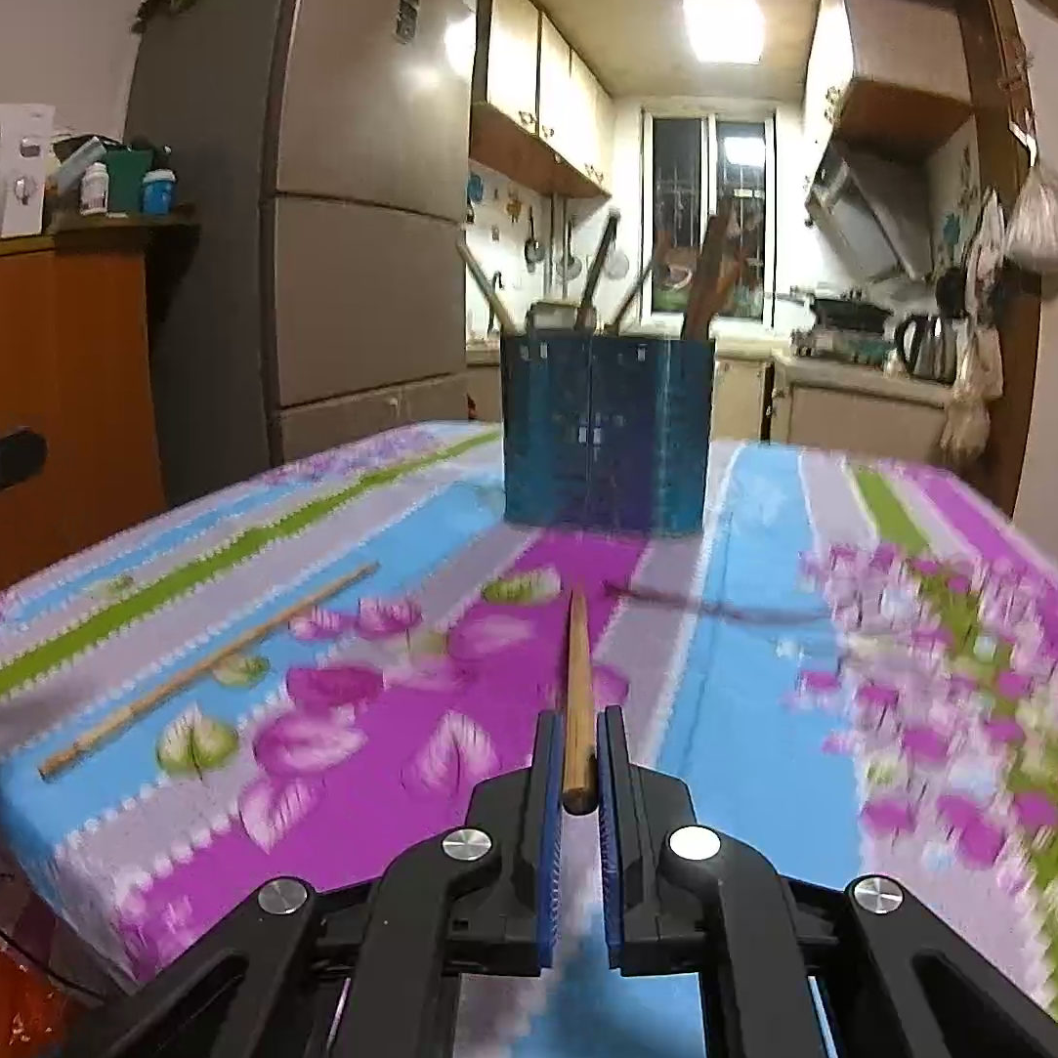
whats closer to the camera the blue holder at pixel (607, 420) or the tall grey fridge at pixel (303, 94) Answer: Of the tall grey fridge at pixel (303, 94) and the blue holder at pixel (607, 420), the one nearer the lens is the blue holder.
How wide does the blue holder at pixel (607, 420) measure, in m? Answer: From the image, the width of the blue holder at pixel (607, 420) is estimated at 0.140 m.
